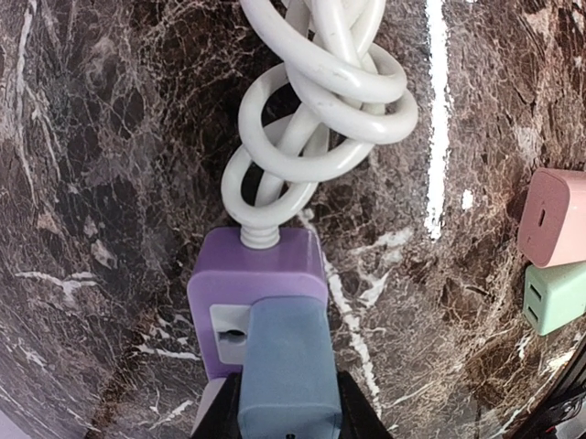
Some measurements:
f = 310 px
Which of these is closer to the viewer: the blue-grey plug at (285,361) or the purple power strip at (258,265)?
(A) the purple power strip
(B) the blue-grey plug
B
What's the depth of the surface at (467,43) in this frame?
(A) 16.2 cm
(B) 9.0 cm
B
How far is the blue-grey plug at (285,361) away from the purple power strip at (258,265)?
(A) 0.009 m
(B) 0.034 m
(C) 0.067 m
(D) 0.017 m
B
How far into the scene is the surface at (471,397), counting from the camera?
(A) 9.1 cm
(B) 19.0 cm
B
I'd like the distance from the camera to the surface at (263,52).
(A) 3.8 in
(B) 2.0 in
A
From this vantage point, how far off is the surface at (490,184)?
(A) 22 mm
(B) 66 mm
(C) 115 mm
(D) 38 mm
C
